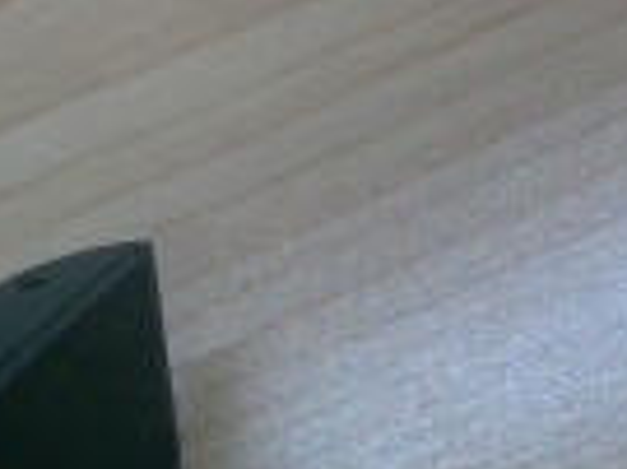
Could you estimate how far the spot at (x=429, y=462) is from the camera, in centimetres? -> 10.0 cm.
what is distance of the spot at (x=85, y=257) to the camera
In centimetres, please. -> 8.8 cm.
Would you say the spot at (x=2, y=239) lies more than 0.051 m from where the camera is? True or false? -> True.
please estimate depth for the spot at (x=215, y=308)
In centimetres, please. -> 11.2 cm.
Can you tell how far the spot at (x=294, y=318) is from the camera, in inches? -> 4.3 in.
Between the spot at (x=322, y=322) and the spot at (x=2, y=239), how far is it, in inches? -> 1.5 in.
